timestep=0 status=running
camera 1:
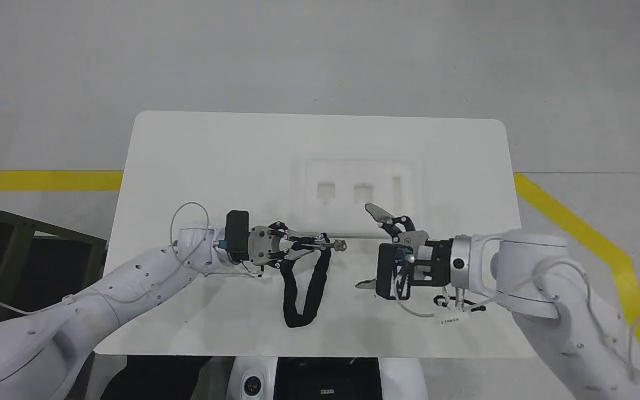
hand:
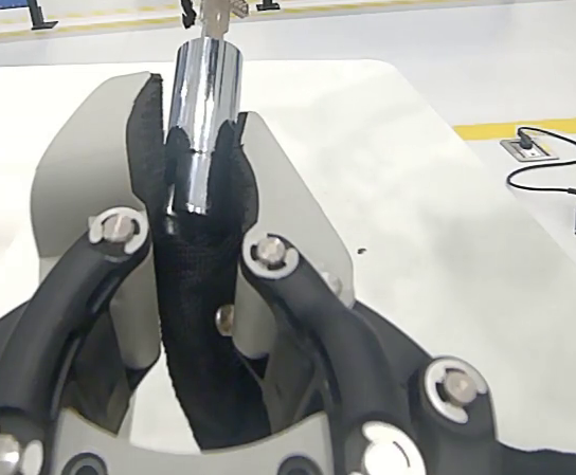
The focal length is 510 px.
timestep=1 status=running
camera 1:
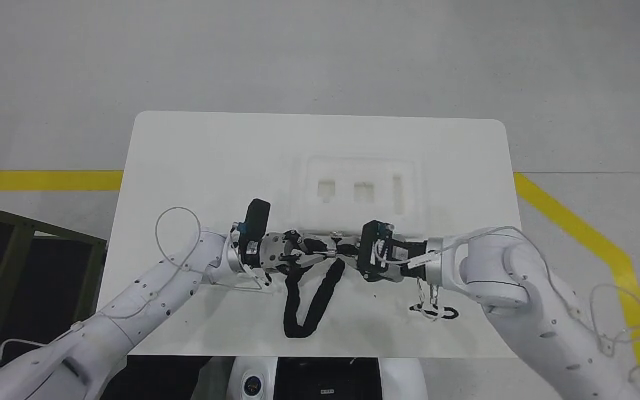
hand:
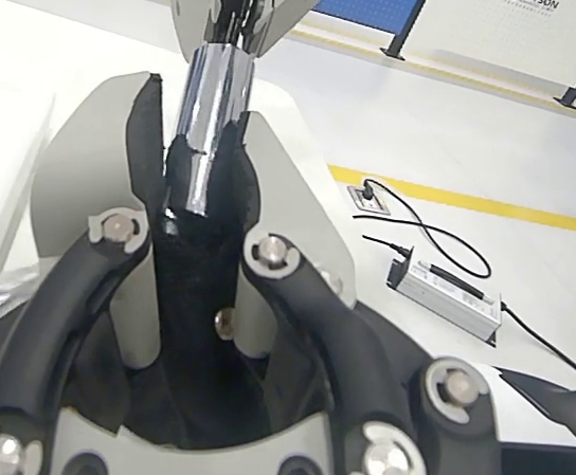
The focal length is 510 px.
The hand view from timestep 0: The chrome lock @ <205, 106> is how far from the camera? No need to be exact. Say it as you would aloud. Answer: Twelve centimetres.
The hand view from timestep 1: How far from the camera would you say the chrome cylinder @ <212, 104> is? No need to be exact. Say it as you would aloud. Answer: Twelve centimetres.
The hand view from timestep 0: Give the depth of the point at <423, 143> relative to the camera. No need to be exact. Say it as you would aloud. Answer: Forty-seven centimetres.
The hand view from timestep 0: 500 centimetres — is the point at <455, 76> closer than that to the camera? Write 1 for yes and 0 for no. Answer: 1
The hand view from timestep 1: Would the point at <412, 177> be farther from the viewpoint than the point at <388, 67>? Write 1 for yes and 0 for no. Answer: 0
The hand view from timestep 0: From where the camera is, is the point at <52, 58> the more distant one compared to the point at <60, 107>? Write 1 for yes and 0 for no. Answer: 1
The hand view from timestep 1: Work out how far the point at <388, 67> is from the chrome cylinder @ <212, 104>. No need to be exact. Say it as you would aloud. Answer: Three hundred twenty-five centimetres.
